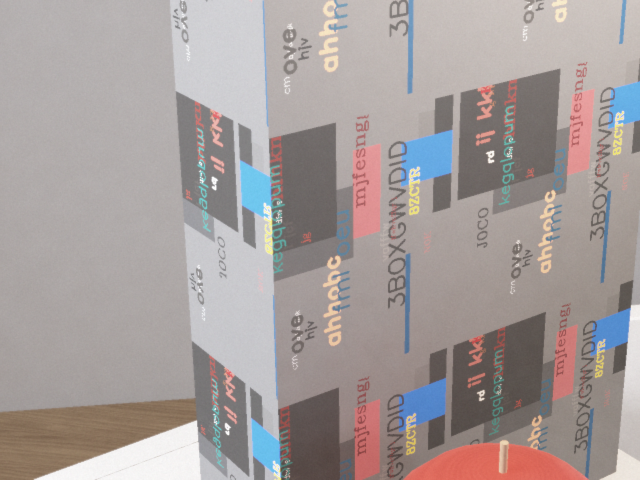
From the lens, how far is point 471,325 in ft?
1.49

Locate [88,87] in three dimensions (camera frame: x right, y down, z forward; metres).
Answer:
(-0.512, -0.338, 2.921)

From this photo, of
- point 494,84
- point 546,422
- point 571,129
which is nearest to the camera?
point 494,84

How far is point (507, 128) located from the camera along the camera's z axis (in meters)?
0.43

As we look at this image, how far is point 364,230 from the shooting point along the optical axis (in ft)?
1.35

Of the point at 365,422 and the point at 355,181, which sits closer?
the point at 355,181

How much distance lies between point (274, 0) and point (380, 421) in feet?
0.51

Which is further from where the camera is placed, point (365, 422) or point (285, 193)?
point (365, 422)

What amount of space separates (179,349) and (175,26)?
2838 mm

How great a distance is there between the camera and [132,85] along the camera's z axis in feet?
9.62

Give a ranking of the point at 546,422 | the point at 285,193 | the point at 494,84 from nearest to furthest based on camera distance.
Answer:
1. the point at 285,193
2. the point at 494,84
3. the point at 546,422

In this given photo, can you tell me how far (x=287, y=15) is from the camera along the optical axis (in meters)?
0.37

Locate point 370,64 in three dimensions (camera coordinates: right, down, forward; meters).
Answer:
(0.015, -0.052, 0.391)

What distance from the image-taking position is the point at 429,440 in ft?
1.51

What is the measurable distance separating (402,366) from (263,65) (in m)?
0.12

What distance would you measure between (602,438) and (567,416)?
27mm

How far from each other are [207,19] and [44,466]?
2.75 metres

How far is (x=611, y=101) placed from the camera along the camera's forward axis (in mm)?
456

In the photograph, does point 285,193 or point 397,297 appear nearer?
point 285,193

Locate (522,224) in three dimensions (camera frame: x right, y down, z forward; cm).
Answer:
(6.9, -0.5, 45.1)

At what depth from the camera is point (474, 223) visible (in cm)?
43.8

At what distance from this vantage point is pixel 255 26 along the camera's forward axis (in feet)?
1.21

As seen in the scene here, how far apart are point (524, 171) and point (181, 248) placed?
2690 mm
